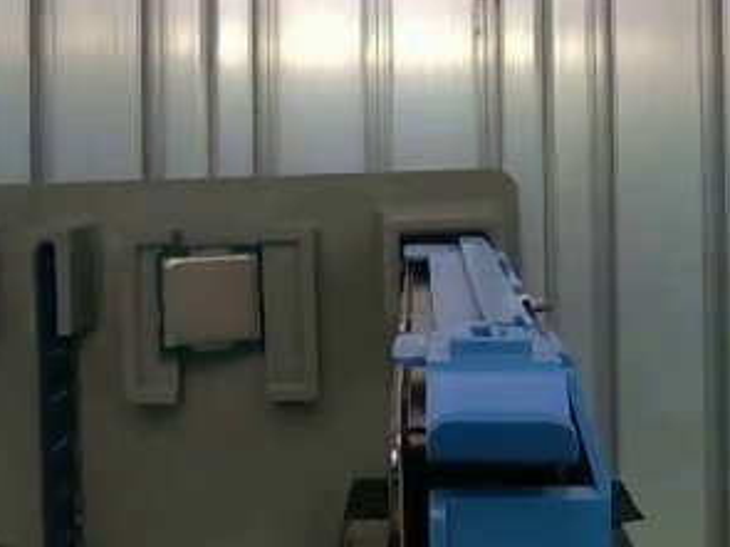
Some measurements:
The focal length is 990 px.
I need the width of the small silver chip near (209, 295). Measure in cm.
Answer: 3.2 centimeters
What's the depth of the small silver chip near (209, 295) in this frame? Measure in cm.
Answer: Roughly 33.1 centimeters.
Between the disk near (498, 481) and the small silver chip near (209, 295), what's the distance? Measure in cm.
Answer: ~22.8 centimeters
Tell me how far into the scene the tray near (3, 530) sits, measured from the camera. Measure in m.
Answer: I'd say 0.337 meters.
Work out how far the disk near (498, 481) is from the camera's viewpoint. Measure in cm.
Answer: It's about 11.7 centimeters away.
